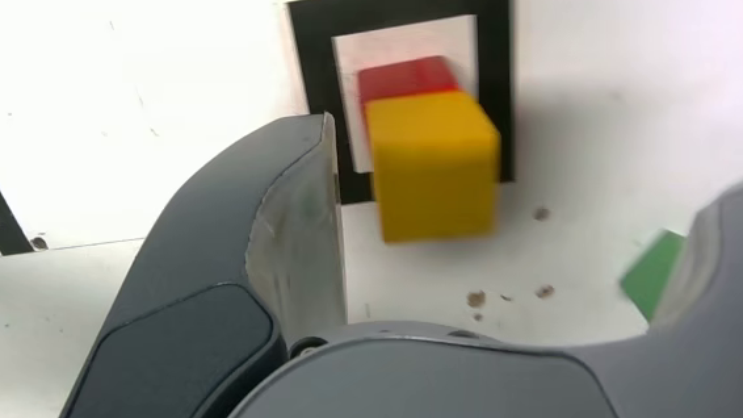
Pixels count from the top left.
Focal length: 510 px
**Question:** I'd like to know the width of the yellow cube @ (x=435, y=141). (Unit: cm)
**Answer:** ~4.1 centimeters

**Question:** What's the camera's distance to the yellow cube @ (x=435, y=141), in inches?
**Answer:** ~6.5 inches

